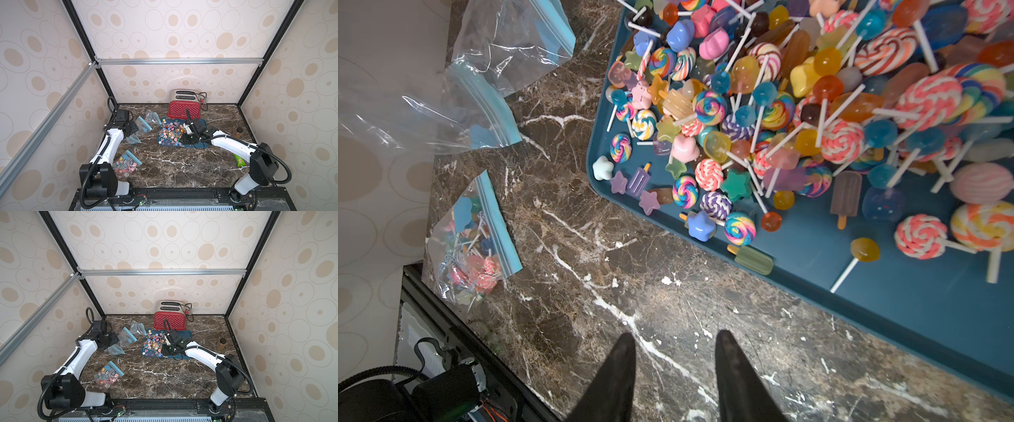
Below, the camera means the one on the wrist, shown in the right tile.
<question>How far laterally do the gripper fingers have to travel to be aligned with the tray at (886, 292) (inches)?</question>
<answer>Right 5.4 inches</answer>
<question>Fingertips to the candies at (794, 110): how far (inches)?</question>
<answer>5.8 inches</answer>
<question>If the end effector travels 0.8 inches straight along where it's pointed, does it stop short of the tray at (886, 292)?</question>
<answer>Yes</answer>
